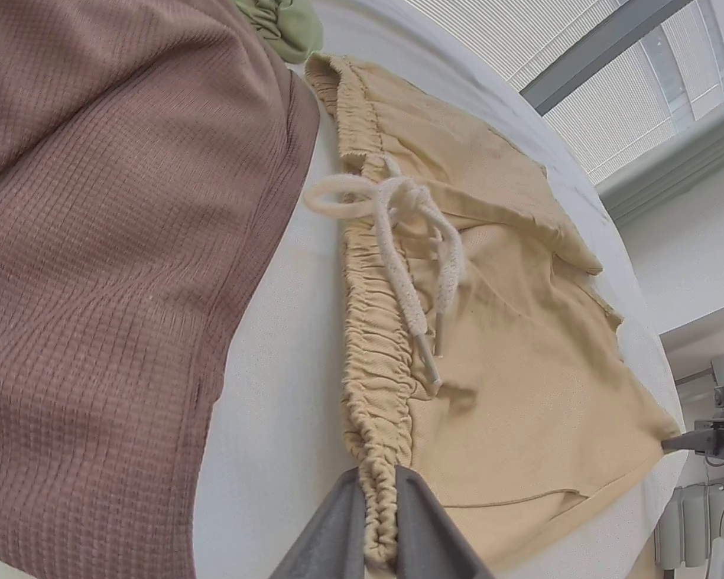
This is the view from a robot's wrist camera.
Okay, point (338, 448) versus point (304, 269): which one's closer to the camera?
point (338, 448)

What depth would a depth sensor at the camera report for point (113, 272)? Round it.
0.08 meters

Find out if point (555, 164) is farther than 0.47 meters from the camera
yes

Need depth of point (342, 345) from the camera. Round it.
0.14 meters

